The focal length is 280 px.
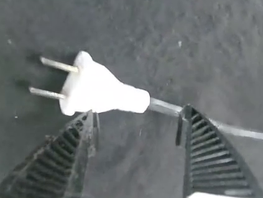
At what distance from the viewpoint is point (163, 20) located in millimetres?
120

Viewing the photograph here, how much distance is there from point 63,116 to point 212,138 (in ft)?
0.213

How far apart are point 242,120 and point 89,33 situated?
0.126 metres

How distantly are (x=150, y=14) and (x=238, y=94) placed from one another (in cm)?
8.5

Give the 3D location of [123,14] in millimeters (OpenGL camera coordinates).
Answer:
(-3, 34, -111)

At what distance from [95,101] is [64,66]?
0.062 ft

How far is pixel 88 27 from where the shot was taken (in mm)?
108

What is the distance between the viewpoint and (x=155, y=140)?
0.165 meters

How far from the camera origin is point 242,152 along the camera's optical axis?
0.701 ft

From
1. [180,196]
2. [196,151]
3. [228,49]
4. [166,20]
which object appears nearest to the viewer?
[196,151]

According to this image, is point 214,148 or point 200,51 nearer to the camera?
point 214,148

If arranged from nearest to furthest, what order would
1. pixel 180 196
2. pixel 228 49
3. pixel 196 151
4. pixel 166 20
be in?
pixel 196 151
pixel 166 20
pixel 228 49
pixel 180 196

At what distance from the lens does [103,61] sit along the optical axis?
120 millimetres

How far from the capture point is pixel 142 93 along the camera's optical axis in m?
0.136

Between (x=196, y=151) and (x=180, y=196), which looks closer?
(x=196, y=151)

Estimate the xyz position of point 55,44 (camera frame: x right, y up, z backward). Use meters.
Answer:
(-0.029, 0.021, -0.107)

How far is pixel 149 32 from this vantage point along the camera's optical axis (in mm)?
121

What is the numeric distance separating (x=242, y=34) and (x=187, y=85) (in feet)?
0.122

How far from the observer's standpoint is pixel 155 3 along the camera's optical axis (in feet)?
0.374

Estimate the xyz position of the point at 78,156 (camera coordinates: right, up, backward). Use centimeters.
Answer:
(-1.9, -2.1, -10.2)

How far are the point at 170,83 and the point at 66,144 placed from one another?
64mm

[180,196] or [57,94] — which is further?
[180,196]

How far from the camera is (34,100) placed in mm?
118
